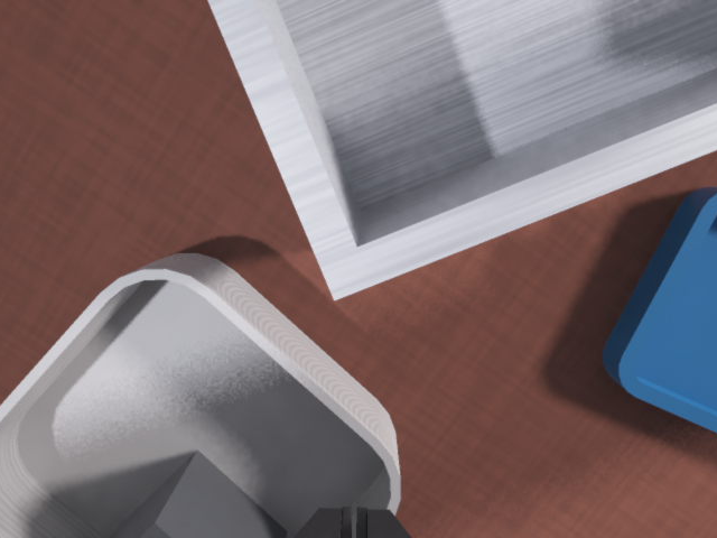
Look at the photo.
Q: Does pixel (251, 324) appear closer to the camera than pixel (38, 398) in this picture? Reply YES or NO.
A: YES.
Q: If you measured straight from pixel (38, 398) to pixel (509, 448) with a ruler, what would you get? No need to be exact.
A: 145 mm.
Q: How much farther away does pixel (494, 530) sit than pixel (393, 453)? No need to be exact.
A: 29 mm.
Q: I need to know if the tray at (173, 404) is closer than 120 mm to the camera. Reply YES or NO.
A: NO.
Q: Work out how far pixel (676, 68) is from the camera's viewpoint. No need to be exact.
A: 166 mm.
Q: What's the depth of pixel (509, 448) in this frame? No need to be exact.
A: 189 mm.
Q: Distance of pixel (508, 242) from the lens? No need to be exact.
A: 178 mm.
